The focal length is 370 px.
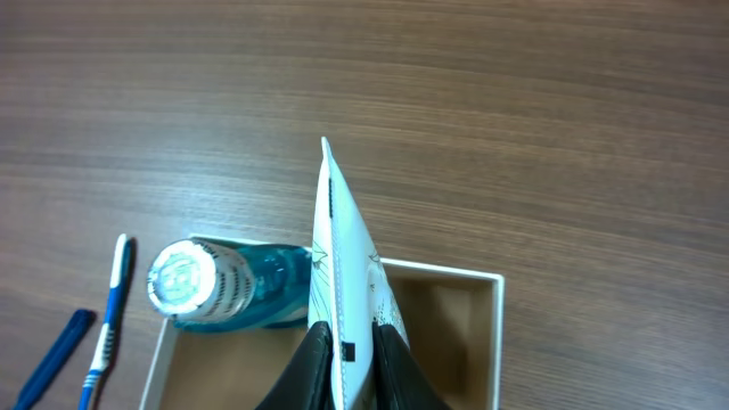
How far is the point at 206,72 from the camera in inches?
15.38

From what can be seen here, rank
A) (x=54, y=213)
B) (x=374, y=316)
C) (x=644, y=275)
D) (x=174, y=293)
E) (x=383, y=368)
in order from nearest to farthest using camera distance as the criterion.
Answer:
(x=383, y=368), (x=374, y=316), (x=174, y=293), (x=644, y=275), (x=54, y=213)

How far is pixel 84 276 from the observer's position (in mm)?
342

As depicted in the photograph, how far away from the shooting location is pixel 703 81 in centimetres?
31.3

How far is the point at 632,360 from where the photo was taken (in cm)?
26.3

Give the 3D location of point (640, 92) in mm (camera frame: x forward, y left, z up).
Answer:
(319, -244, 97)

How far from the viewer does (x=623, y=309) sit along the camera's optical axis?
0.273 meters

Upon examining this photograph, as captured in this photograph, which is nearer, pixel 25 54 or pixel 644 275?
pixel 644 275

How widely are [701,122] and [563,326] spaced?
0.684 ft

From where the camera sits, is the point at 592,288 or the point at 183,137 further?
the point at 183,137

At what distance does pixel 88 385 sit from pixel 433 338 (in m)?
0.285

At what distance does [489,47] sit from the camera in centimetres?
35.2

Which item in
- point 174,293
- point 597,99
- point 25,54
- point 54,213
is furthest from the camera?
point 25,54

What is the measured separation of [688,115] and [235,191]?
0.399m

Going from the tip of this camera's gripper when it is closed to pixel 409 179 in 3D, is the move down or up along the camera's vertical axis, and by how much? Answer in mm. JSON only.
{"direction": "up", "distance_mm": 57}

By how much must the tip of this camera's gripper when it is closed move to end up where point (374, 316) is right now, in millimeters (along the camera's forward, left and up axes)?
(1, -4, 6)

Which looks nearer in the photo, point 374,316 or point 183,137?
point 374,316

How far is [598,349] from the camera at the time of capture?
0.878 feet

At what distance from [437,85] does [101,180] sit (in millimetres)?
346

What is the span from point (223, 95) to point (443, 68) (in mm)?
222

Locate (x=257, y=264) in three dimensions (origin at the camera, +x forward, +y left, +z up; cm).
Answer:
(17.4, 4.8, -2.9)

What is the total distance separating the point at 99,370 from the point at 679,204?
48.9 cm

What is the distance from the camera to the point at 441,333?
0.932ft

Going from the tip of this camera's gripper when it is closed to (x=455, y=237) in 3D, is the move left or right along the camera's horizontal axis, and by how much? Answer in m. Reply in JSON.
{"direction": "right", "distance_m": 0.078}

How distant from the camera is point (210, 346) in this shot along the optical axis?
0.306 m

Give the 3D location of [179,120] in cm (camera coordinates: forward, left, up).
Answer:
(37.8, 18.6, 8.6)

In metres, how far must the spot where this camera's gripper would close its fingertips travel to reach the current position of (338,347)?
0.015
